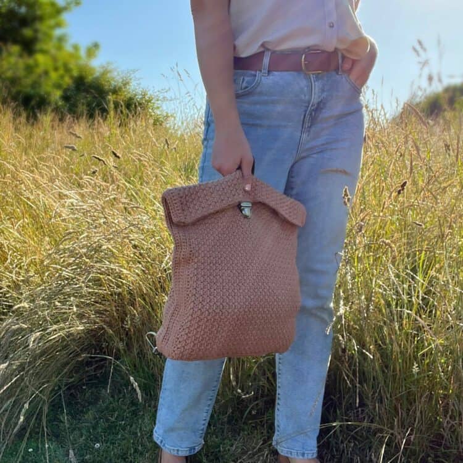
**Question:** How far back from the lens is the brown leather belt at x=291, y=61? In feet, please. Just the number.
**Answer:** 5.9

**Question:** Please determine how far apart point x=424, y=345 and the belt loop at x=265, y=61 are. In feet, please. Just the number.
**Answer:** 3.0

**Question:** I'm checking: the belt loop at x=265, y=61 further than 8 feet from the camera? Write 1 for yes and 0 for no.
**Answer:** 0

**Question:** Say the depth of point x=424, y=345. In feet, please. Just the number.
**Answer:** 7.2

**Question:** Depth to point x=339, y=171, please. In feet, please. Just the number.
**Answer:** 6.2

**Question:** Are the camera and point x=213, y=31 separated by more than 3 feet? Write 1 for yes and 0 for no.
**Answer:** 1

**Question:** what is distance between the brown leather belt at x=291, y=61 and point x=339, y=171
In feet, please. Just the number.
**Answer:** 1.0

